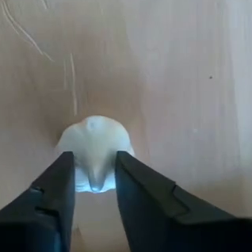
Seen from the camera, the whitish garlic bulb at <95, 136> lies at a depth of eleven centimetres.
In camera coordinates, the spot at pixel <16, 32> has a depth of eleven centimetres.
Depth comparison of the spot at pixel <206, 132> and the spot at pixel <2, 74>: the farther is the spot at pixel <206, 132>.
Looking at the spot at pixel <131, 223> and the spot at pixel <69, 32>, the camera sits closer to the spot at pixel <131, 223>.
The depth at the spot at pixel <83, 172> is eight centimetres.
